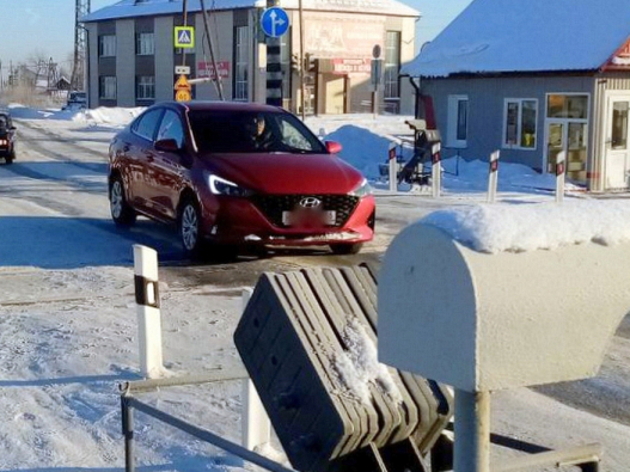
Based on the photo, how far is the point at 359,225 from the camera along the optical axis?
412 inches

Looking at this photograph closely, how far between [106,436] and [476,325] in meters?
3.39

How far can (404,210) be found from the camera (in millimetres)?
16937

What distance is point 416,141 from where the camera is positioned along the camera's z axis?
2261cm

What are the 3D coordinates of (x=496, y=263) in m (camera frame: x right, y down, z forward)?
(0.39, 0.06, 2.18)

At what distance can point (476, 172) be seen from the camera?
82.4ft

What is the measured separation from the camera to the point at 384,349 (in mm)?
2403

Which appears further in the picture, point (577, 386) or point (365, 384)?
point (577, 386)

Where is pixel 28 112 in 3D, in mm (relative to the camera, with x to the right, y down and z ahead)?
(-19162, -8216, 65610)

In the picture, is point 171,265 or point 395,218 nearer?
point 171,265

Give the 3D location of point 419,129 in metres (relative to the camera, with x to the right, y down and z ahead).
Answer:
(2.36, -2.43, 22.99)

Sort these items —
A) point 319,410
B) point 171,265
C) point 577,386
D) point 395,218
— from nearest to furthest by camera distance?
1. point 319,410
2. point 577,386
3. point 171,265
4. point 395,218

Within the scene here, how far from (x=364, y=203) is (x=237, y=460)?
5.95m

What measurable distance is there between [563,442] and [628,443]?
0.32 metres

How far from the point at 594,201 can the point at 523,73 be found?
2288 cm

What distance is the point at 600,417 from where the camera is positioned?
19.1 feet

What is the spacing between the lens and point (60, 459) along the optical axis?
483 cm

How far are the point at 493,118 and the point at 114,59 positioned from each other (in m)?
44.2

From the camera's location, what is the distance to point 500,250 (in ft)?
7.24

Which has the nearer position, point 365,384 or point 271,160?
point 365,384

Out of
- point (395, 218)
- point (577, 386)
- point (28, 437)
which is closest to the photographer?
point (28, 437)

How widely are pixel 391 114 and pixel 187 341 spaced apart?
53.0 m

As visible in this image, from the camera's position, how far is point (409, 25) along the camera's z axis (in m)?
61.2
